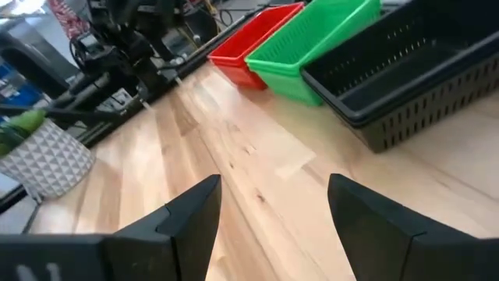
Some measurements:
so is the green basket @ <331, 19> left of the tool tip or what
No.
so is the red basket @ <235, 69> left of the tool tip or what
Yes.
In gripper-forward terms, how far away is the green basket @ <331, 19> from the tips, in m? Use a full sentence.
Along the tool axis, the green basket @ <331, 19> sits beyond the tool tip by 0.325 meters.
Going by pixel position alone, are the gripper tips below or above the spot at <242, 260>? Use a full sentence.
The gripper tips appear above the spot at <242, 260> in the picture.
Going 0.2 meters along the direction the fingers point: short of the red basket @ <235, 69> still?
Yes.
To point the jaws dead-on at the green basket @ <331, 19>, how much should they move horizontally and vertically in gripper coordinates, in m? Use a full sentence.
To center the green basket @ <331, 19> on the tool axis, the gripper moves 0.110 meters to the right and 0.094 meters up.
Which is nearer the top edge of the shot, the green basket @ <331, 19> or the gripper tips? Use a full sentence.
The green basket @ <331, 19> is nearer the top of the shot than the gripper tips.
